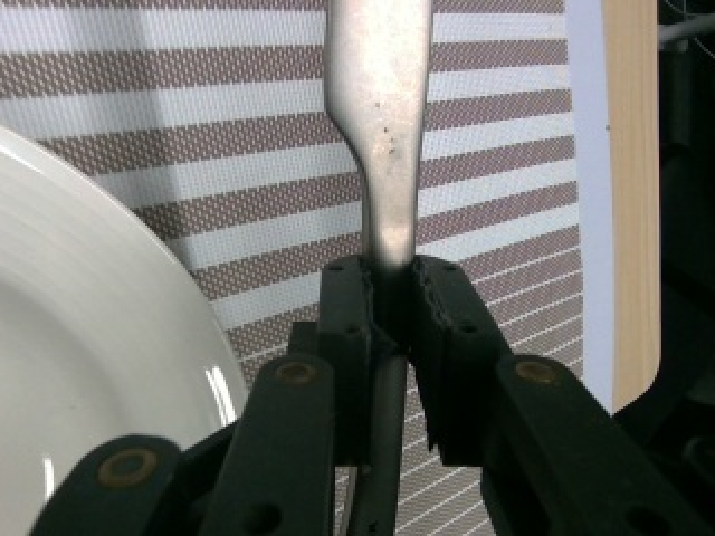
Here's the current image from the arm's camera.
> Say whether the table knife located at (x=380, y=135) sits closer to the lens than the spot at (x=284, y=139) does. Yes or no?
Yes.
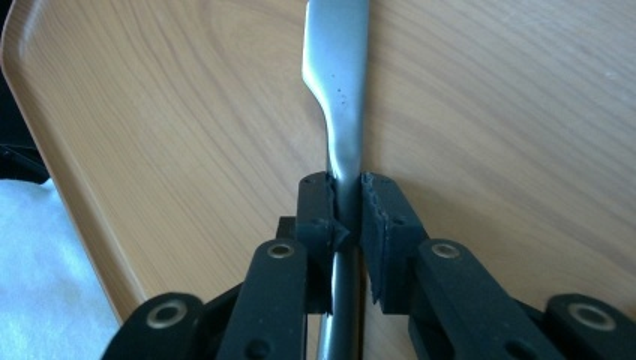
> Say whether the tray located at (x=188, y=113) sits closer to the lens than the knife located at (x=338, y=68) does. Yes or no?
No.
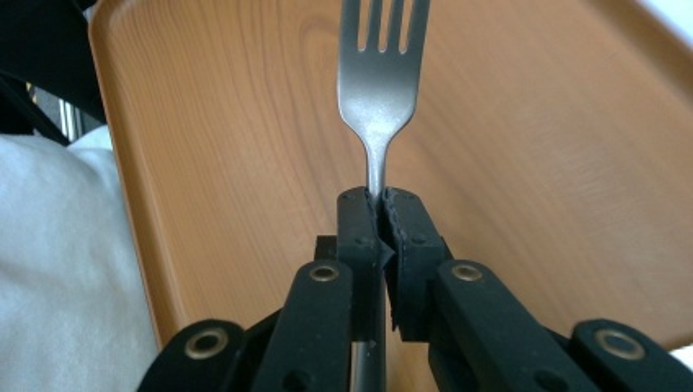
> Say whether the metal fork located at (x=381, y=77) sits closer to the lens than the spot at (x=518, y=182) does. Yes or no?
Yes.
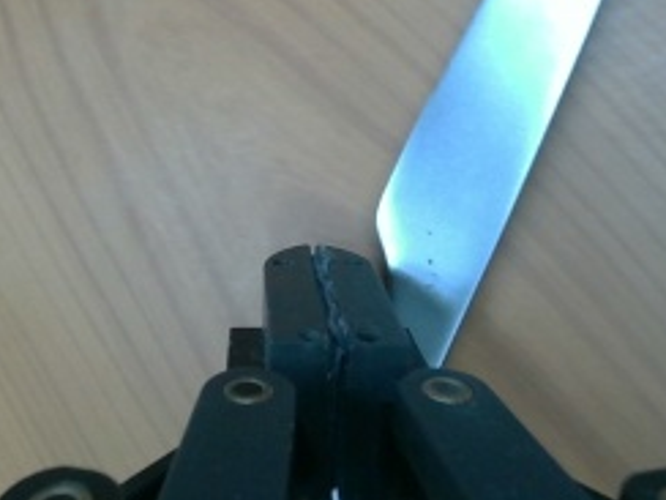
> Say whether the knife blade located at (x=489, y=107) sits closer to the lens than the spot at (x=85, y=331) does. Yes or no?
Yes.
